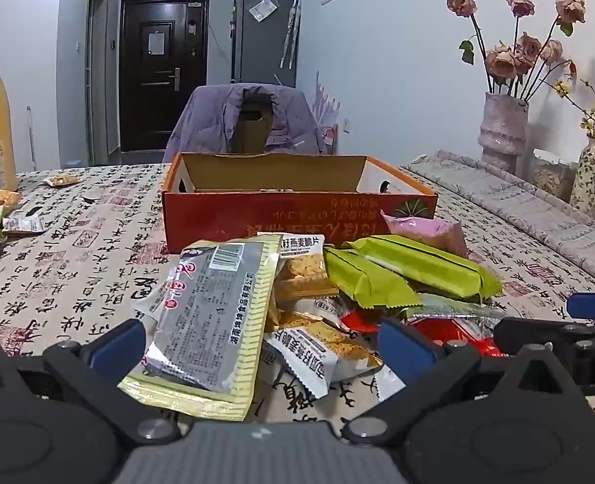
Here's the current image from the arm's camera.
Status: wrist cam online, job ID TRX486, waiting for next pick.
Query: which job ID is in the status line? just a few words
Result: Job ID TRX486
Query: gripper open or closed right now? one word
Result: Open
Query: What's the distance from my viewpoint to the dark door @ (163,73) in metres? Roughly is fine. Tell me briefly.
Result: Around 4.2 meters.
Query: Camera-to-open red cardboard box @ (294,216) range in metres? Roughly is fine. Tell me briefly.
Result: It's about 0.4 meters away.
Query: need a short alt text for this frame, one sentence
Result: A gripper reaches toward a pile of packaged snacks in front of an open box on a cloth-covered table.
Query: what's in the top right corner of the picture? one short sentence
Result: It's a vase of pinkish flowers.
